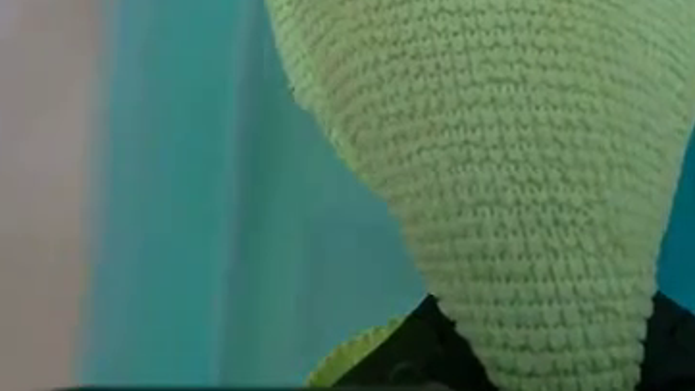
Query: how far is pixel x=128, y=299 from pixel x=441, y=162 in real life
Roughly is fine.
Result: Roughly 0.16 metres in a straight line.
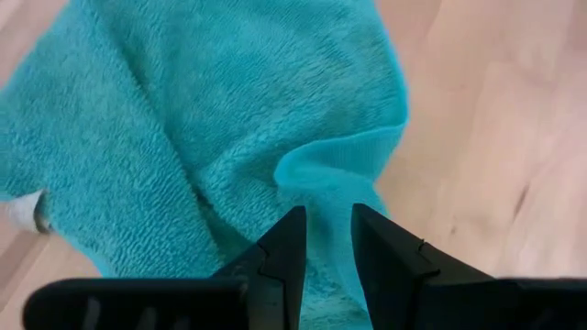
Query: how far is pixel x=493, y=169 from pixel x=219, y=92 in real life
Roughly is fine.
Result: Roughly 0.18 metres in a straight line.
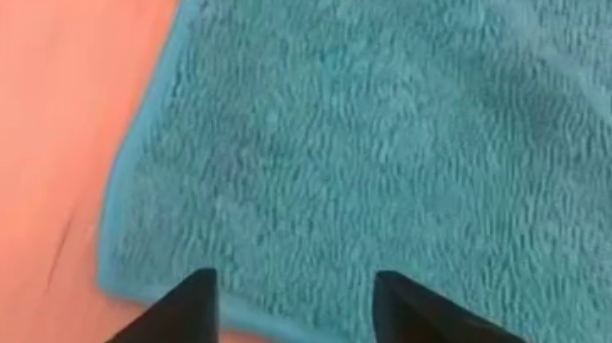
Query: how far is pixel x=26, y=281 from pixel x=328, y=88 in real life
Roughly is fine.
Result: Roughly 0.10 metres in a straight line.
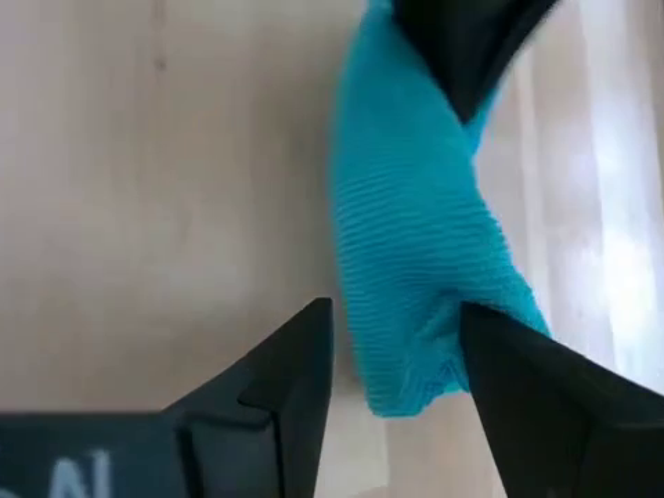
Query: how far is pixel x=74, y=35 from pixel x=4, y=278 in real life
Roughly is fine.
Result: Roughly 0.07 metres in a straight line.
